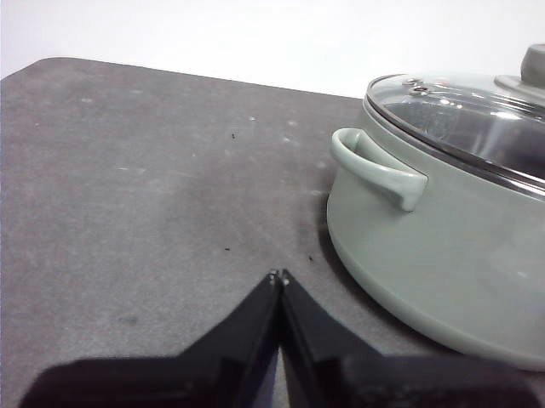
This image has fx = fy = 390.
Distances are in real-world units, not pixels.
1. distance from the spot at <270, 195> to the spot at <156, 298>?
Approx. 17.8 centimeters
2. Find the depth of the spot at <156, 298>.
Approx. 26.9 centimeters
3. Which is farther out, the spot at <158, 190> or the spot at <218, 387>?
The spot at <158, 190>
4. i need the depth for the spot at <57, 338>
Approx. 23.2 centimeters
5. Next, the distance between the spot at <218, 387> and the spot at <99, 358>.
Approx. 20.7 centimeters
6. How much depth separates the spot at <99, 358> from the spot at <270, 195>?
Approx. 18.6 centimeters
